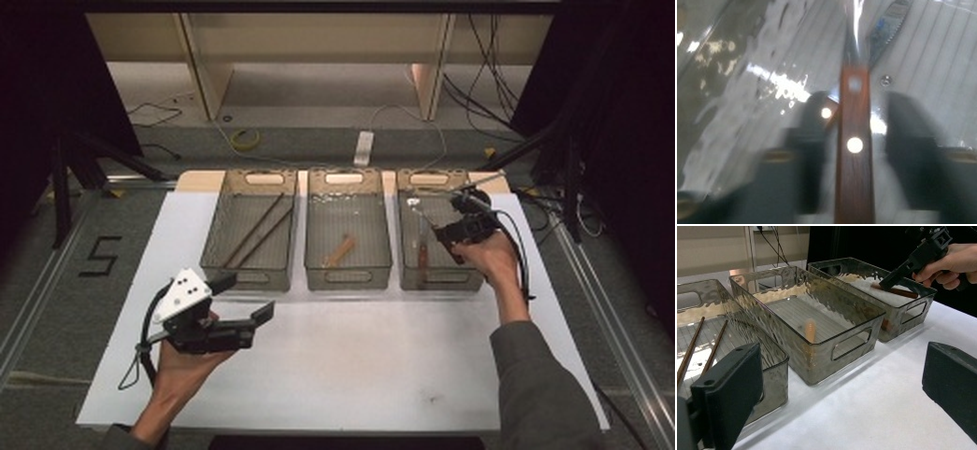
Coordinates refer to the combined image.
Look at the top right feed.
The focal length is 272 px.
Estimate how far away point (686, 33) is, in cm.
14.1
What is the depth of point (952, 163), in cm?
6.4
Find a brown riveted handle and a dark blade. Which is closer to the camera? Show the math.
Brown riveted handle: at (854, 182), depth ≈ 8.5 cm
Dark blade: at (888, 22), depth ≈ 19.9 cm
Depths: 8.5 < 19.9
Closer to the camera: brown riveted handle
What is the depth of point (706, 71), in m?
0.127
